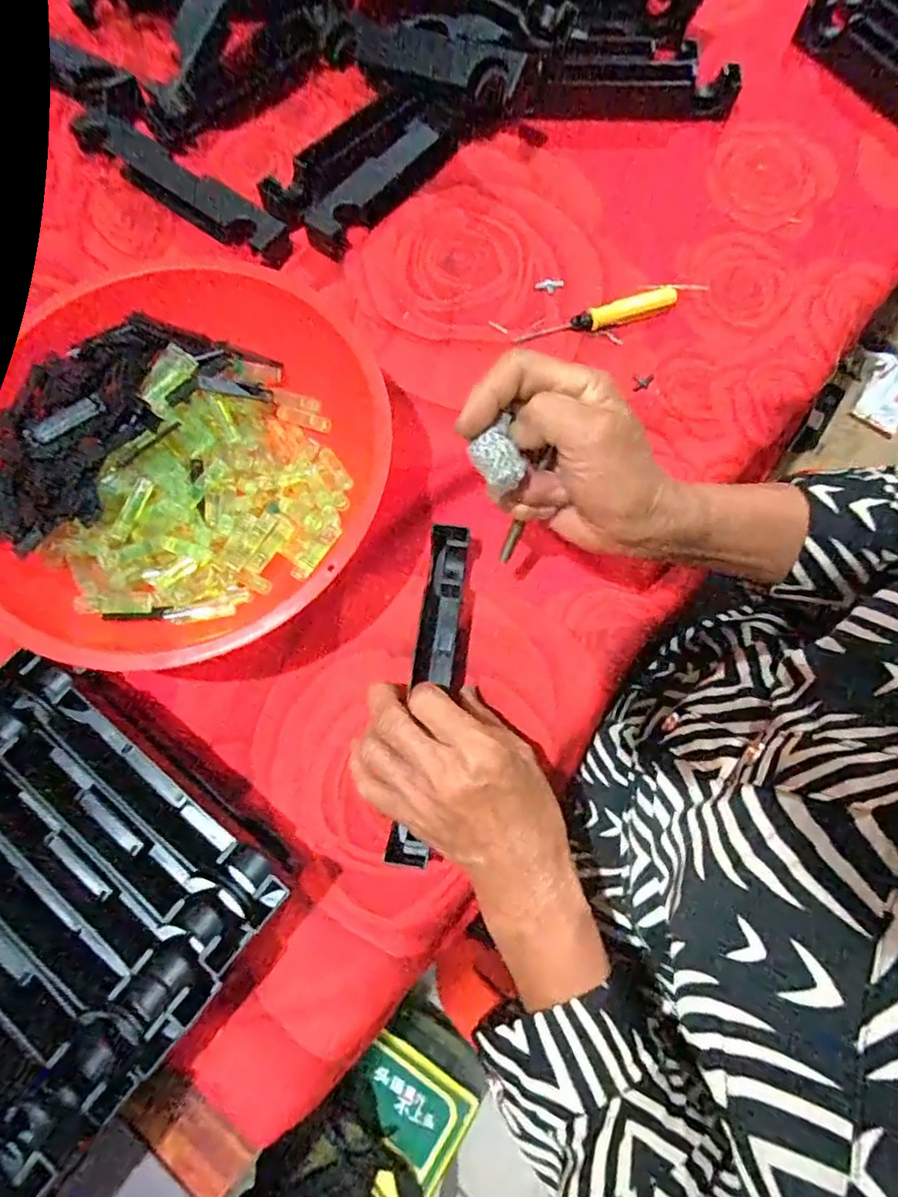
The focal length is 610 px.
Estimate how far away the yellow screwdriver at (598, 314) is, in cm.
44.5
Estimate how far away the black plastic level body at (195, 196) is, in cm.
45.2
